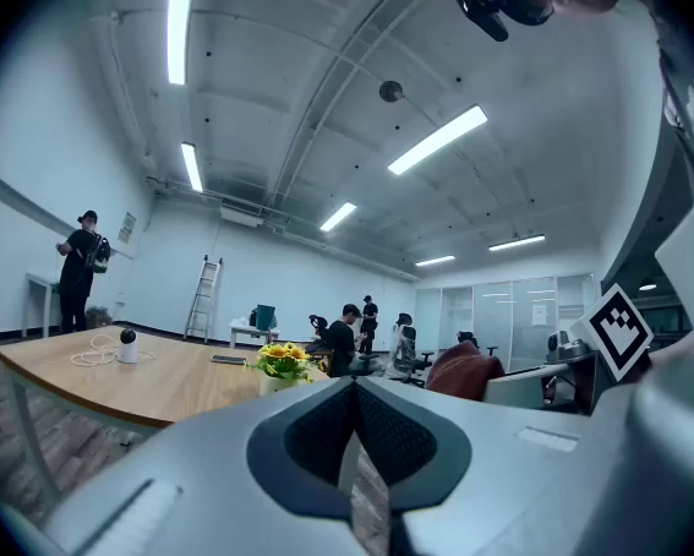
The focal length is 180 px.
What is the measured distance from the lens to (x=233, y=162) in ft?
9.283

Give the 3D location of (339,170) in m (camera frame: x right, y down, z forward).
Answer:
(-0.146, -2.014, 3.214)

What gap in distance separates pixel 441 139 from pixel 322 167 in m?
2.238

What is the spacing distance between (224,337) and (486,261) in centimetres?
709.6

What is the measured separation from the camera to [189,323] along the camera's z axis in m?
3.142

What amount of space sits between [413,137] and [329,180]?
178.1 centimetres

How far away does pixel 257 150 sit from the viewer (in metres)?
2.623

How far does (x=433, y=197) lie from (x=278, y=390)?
4.283m

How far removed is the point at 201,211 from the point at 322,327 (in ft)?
13.685

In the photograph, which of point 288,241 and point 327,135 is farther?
point 288,241

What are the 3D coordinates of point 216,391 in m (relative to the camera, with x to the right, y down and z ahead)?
(-0.412, 0.348, 0.451)

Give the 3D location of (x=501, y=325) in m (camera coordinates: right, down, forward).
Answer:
(3.999, 1.194, 3.845)

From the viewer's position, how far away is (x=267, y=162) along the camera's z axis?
9.555 feet

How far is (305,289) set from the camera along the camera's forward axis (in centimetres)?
466.4

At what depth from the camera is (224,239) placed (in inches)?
152.73

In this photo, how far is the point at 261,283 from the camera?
4.158 meters

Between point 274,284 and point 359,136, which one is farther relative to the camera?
point 274,284

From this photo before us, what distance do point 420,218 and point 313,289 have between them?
3.308 meters

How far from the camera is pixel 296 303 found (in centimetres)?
449.2

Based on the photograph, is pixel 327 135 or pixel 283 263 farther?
pixel 283 263

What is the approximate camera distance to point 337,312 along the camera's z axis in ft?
16.390
